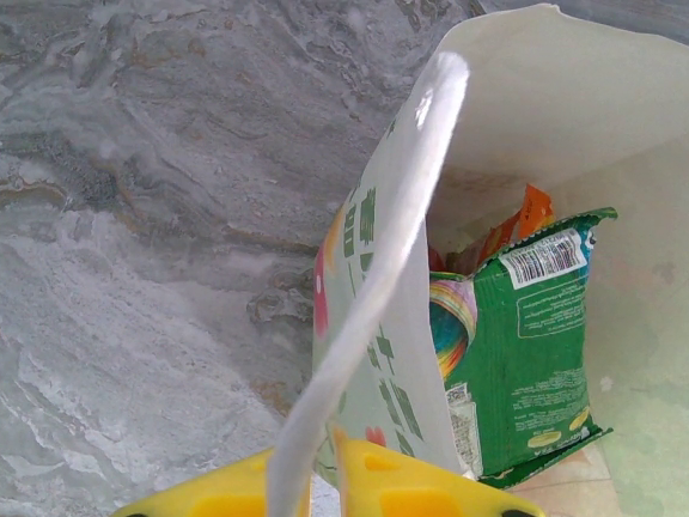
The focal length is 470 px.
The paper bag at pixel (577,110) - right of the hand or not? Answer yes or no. yes
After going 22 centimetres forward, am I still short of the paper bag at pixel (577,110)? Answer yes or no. no
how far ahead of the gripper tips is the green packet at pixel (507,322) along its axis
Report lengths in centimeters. 10.2 centimetres
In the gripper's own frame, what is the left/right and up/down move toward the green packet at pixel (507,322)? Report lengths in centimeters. right by 7.8 centimetres, down by 2.6 centimetres
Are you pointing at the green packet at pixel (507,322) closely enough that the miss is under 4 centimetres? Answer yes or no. no
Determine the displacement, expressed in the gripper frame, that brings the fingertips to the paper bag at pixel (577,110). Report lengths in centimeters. right by 9.8 centimetres, up by 5.6 centimetres, forward by 12.4 centimetres
